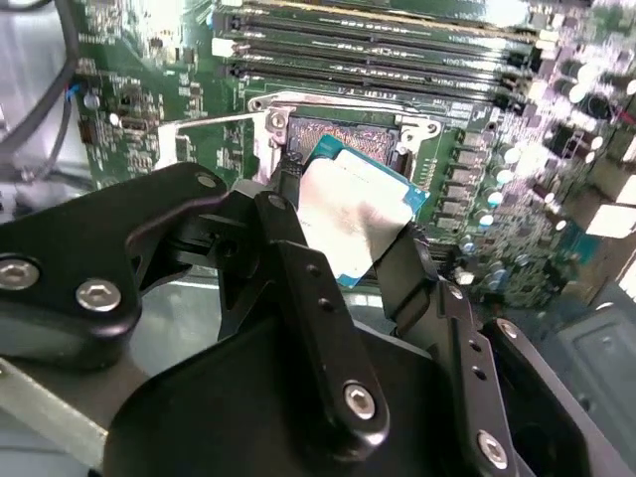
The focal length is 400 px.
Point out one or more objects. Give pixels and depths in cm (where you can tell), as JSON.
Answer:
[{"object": "cpu", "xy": [353, 214], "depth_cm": 14.4}, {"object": "open motherboard socket", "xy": [343, 133]}]

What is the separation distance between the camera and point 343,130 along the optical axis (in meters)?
0.211

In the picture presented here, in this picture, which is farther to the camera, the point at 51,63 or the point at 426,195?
the point at 51,63

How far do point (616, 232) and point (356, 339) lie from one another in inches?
8.13

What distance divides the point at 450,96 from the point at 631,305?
0.147m

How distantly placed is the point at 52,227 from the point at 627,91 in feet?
0.805

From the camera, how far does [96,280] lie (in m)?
0.063

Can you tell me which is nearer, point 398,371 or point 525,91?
point 398,371

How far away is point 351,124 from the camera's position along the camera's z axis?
210mm

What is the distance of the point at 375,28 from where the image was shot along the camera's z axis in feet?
0.606

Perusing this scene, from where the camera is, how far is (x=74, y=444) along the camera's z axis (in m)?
0.058

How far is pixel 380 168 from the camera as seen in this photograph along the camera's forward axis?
0.457 ft

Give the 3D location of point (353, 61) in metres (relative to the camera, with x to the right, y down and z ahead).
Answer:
(0.018, -0.086, 0.192)

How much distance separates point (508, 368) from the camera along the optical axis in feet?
0.337

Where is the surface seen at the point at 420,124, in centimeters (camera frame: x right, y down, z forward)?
(5.6, -6.0, 21.0)

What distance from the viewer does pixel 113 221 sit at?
0.250 feet

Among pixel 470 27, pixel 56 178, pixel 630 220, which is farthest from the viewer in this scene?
pixel 56 178

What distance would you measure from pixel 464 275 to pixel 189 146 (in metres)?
0.180
